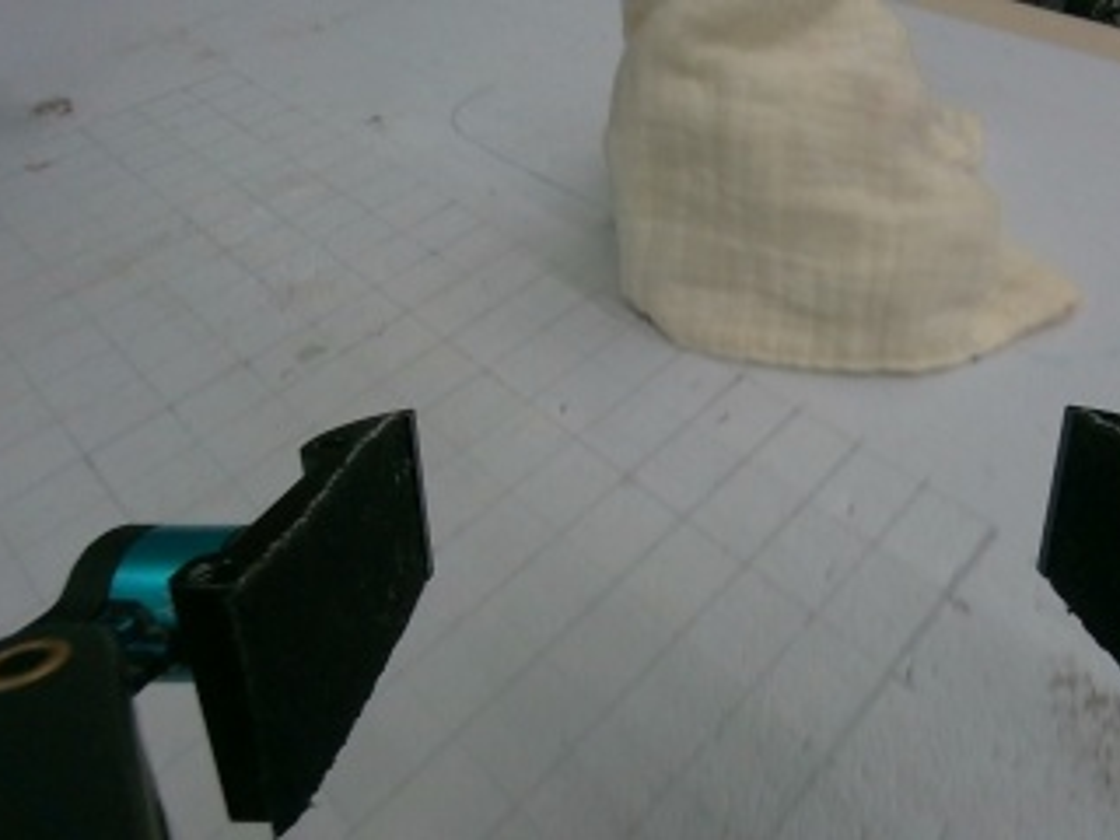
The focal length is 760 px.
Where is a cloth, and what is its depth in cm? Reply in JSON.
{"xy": [813, 194], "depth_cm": 20.4}
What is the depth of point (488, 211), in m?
0.276
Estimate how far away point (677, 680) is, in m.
0.160
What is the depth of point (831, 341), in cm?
21.7
